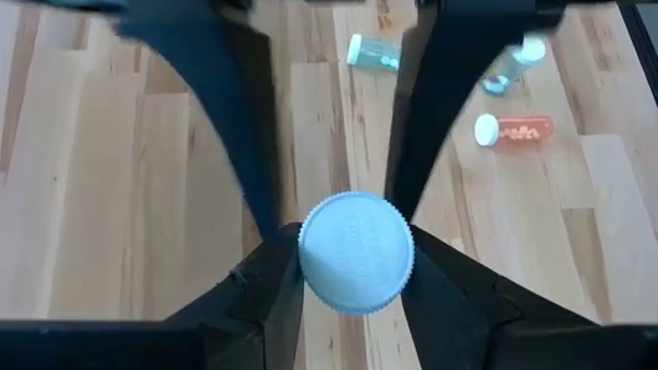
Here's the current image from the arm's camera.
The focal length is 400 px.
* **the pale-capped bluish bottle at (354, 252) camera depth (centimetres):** 8.6
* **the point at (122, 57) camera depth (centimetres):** 34.4
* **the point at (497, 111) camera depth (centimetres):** 37.5
